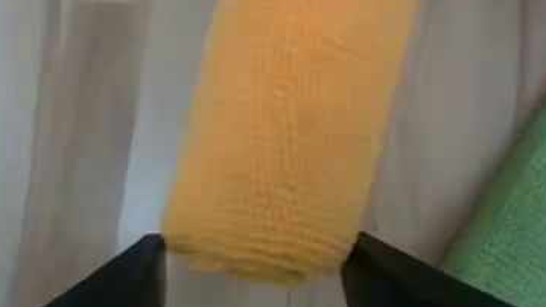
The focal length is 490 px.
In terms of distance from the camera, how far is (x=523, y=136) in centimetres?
13.8

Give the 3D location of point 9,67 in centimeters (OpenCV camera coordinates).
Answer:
(-7.4, -2.4, 13.0)

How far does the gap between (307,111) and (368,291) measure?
3.5cm

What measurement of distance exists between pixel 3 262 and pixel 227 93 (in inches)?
3.10

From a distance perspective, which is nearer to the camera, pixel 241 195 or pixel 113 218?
pixel 241 195

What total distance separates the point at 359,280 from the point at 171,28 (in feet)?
0.27

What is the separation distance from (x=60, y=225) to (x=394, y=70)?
0.09m

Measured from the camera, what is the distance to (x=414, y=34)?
14.1 cm

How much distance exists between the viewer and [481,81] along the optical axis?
0.460ft

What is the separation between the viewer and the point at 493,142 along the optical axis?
0.14 m

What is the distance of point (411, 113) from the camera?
0.451 ft

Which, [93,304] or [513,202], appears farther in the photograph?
[513,202]

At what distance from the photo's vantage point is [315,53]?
0.315 ft

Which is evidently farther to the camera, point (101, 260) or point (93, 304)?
point (101, 260)

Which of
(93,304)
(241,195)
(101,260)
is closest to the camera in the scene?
(93,304)

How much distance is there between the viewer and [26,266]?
123 millimetres

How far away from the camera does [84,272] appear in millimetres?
124

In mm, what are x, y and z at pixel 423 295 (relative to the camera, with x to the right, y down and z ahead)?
(22, 21, 76)

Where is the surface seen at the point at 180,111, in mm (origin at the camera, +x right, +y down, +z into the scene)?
(-25, -11, 132)

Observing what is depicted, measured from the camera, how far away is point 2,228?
0.12 metres

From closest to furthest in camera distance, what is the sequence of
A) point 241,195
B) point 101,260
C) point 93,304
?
point 93,304 → point 241,195 → point 101,260

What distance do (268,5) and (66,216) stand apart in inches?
3.00
